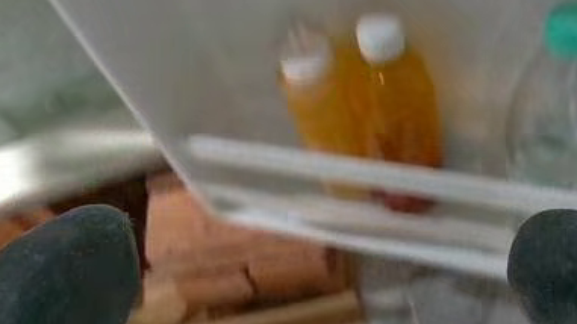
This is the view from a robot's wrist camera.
<question>xyz of the bottle relative to the camera, in centimeters, axes x right, y down, z forward.</question>
<answer>(18.3, -7.0, 40.7)</answer>
